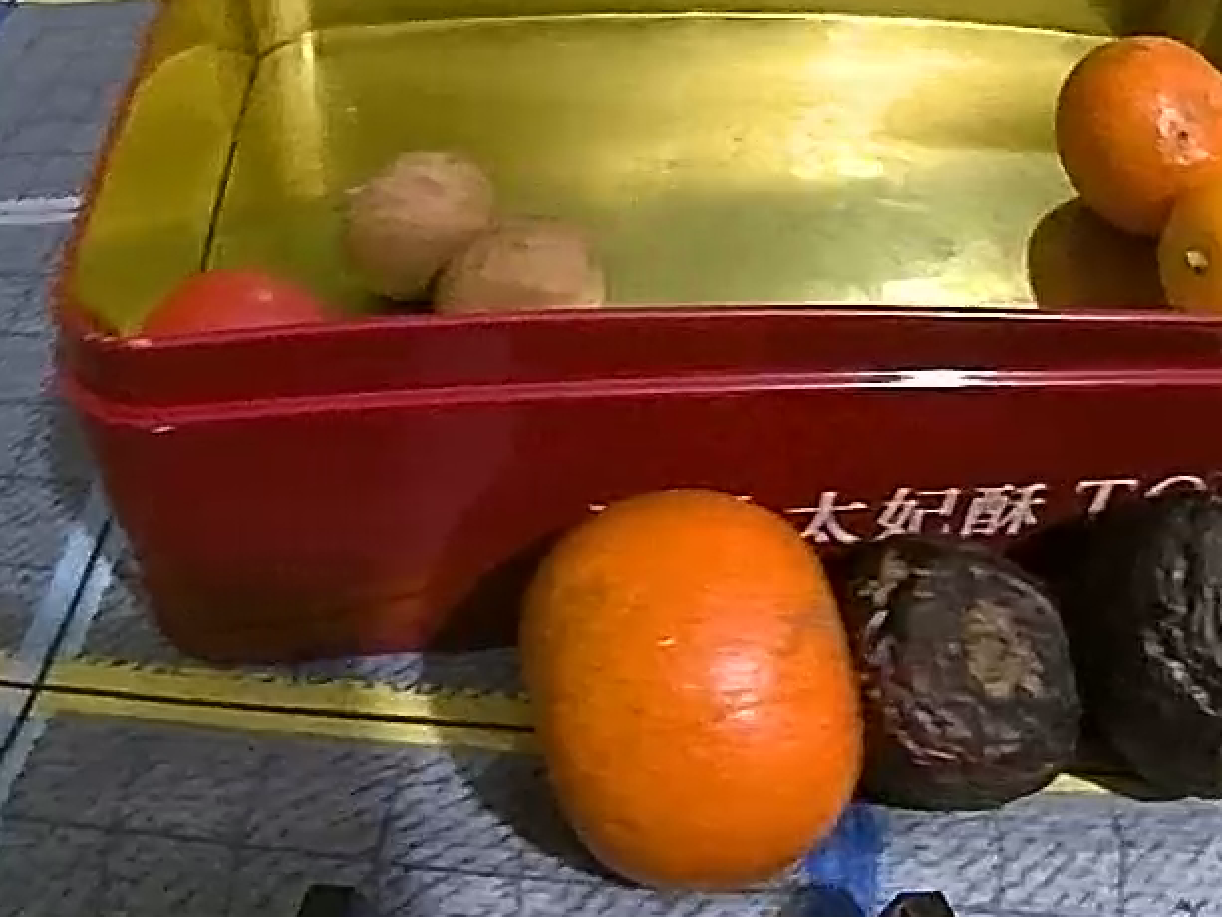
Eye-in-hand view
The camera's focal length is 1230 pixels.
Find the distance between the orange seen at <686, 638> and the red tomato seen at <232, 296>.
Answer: About 0.081 m.
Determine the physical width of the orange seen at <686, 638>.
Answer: About 0.030 m.
